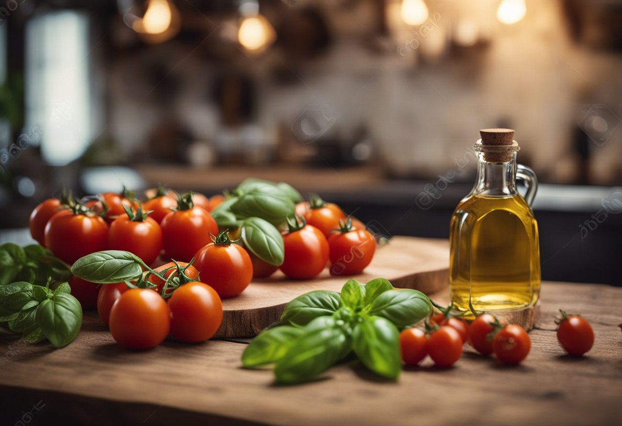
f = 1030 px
[request] distance camera the fresh basil sprig at pixel (339, 331)
Answer in cm. Format: JSON
[reply] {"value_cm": 69.6}
[request] What depth would a depth sensor at the camera report for the wooden cutting board at pixel (385, 264) (cm)? Format: JSON
[reply] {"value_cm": 94.0}
[request] Based on this photo, what's the distance between the basil leaf at pixel (313, 352) and the cork stopper at pixel (497, 144) (cm)? Format: JSON
[reply] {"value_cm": 23.1}
[request] Between the cherry tomato at pixel (186, 230) and the glass olive oil bottle at pixel (495, 232), what's the distance (cm)? Format: JSON
[reply] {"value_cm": 25.0}
[request] Could you estimate how far the cherry tomato at pixel (186, 230) is from the camera (cm)? Format: JSON
[reply] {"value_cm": 84.5}
